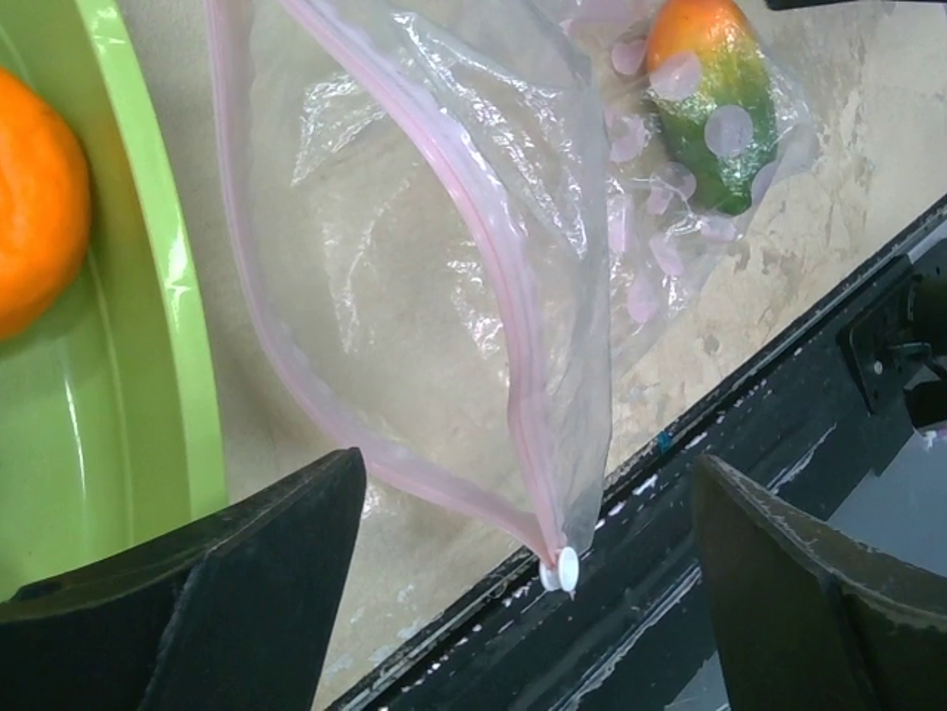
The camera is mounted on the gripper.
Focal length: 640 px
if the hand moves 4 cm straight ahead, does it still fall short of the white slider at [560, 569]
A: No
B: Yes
A: No
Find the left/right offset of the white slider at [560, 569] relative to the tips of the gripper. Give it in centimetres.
right: 0.8 cm
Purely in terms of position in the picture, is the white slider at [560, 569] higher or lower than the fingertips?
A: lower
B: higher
A: lower
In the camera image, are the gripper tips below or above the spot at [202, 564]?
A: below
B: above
B: above
